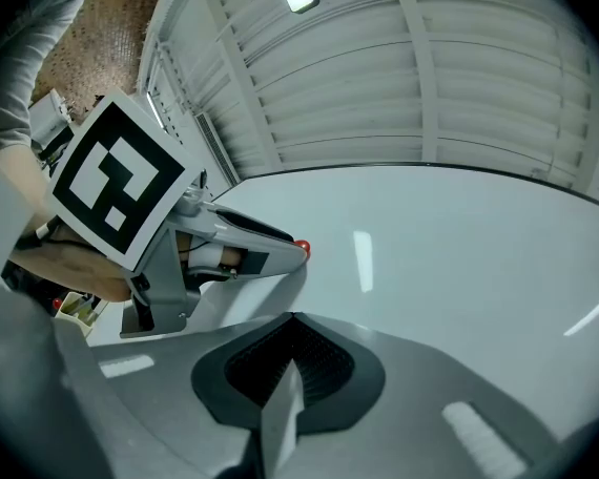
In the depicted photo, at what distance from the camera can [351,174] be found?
30.4 cm

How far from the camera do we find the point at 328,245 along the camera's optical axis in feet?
0.59

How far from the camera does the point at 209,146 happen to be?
2.00 metres

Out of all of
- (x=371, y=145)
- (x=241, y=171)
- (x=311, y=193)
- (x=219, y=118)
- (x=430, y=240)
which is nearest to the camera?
(x=430, y=240)

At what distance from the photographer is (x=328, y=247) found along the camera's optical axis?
0.18 m

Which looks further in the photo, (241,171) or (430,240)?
(241,171)

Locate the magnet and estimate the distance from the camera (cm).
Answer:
[304, 245], 17.0 cm

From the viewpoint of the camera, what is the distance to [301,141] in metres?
1.57

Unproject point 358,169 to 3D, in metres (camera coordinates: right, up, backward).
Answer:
(0.127, 0.148, -0.313)

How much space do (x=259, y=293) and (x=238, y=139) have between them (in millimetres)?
2598

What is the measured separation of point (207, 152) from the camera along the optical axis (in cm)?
214.1

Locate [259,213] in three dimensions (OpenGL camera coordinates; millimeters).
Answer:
(-80, 51, -308)

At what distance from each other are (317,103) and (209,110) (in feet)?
6.20

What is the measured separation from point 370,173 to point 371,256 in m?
0.21

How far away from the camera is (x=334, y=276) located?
0.15m

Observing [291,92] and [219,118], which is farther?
[219,118]

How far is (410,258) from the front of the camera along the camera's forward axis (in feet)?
0.45
